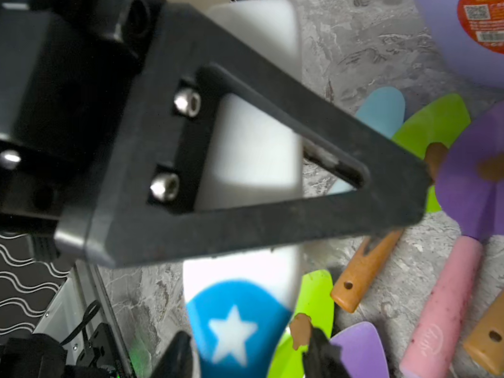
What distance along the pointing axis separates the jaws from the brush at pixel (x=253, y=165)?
Approximately 1.8cm.
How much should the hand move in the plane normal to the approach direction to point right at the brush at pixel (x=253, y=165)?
0.4cm to the left; 4.9cm up.
